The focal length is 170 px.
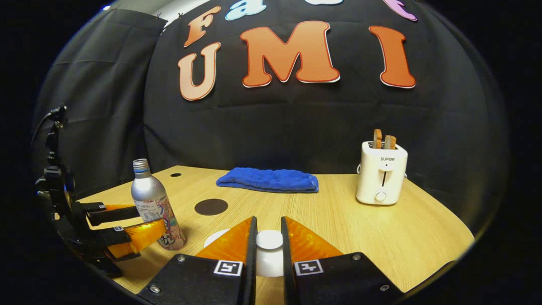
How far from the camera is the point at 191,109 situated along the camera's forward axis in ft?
2.38

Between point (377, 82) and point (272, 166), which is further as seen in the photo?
point (272, 166)

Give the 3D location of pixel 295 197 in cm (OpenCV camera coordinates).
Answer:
(7.4, 15.5, 46.7)

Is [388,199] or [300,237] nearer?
[300,237]

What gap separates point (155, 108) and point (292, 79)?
87.0 centimetres

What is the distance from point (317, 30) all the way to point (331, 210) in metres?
0.69

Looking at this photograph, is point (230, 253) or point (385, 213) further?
point (385, 213)

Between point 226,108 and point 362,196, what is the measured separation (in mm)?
633

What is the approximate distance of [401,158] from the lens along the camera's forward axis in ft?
0.93

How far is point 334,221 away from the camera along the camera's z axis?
320 millimetres

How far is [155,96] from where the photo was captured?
81.0cm

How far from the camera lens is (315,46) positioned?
1.494ft

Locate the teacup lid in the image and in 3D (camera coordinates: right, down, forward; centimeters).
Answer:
(269, 239), at (-0.1, 8.3, 11.8)

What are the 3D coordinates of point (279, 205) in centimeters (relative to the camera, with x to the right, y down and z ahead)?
(2.5, 16.6, 42.2)

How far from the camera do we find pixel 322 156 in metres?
0.59

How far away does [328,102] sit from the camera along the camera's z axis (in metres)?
0.52

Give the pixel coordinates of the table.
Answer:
(396,235)

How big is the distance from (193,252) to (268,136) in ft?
1.72

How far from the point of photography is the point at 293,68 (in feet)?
1.70
